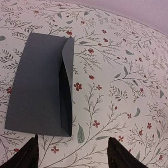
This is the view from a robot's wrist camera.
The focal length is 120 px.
**Taking 10 cm as the threshold, is the grey envelope at (38, 94) beyond it from the camera? Answer yes or no.**
yes

**Is the surface at (79, 134) further away from the camera than the surface at (146, 107)? Answer yes or no.**
no

**I'm wondering how far the grey envelope at (38, 94) is from the surface at (79, 134).**
10.1 cm

**I'd like to know the distance between the surface at (146, 107) and the surface at (157, 161).**
14.3 cm

